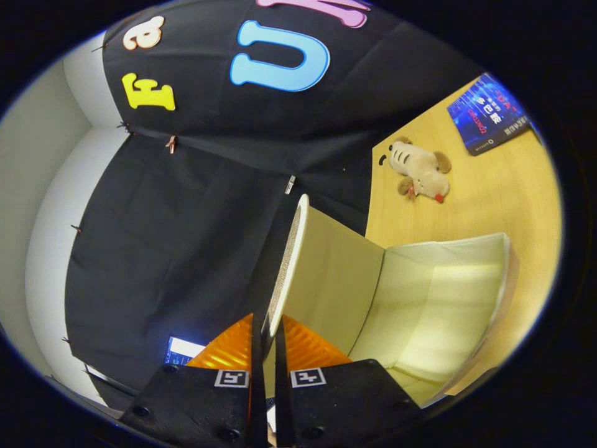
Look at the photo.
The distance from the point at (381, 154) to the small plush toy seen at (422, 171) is 14.1 in.
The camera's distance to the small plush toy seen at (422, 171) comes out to 15.8 in.
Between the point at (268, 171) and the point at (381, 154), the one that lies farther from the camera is the point at (268, 171).
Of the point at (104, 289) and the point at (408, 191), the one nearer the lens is the point at (408, 191).
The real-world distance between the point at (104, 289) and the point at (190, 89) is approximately 47.8 in.
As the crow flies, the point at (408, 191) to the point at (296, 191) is 28.0 in.
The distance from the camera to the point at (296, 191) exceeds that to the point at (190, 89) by 17.8 in.
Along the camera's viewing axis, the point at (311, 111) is 27.8 in out.
